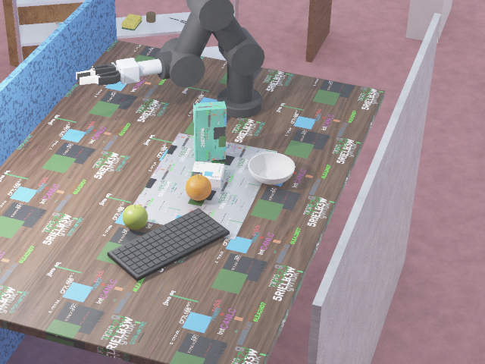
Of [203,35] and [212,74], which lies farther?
[212,74]

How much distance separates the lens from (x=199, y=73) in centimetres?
322.1

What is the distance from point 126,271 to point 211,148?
1.781 ft

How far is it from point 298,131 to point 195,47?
40.5 centimetres

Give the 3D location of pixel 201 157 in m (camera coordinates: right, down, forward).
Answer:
(-0.117, -0.071, 3.130)

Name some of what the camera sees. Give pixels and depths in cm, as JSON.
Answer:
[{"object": "keyboard", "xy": [167, 244], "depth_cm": 279.9}, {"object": "box", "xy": [209, 172], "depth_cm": 304.4}]

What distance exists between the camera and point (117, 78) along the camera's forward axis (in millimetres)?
3135

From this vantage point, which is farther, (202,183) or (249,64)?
(249,64)

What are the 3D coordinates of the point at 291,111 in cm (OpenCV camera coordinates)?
(15.2, -21.8, 336.9)

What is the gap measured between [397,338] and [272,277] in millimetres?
954

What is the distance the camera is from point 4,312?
260.3cm

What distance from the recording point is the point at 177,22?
4514 mm

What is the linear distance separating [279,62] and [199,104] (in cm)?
198.2

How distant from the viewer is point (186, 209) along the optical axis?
2.949 m

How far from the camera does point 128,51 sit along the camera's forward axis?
3.654m

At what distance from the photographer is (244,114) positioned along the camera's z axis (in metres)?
3.322

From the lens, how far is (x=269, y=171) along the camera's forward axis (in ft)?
10.169

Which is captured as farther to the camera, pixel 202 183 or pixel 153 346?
pixel 202 183
